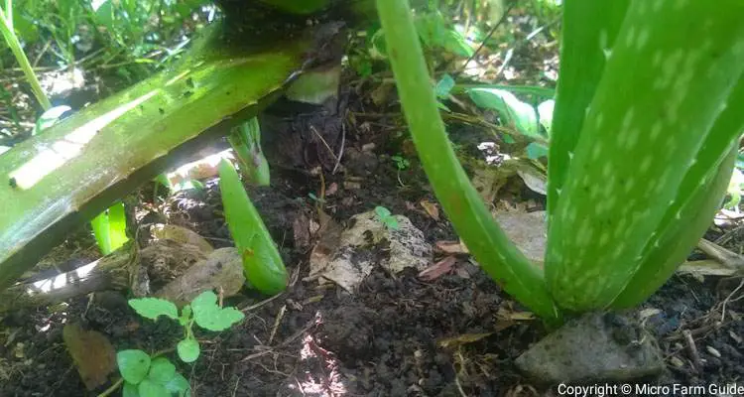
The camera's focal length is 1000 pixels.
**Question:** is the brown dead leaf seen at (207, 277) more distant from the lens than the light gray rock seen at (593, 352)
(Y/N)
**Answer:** Y

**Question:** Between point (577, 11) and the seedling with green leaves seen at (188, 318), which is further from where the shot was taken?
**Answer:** the seedling with green leaves seen at (188, 318)

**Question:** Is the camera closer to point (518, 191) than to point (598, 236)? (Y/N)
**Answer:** N

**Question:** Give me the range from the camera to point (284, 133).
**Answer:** 72.3 centimetres

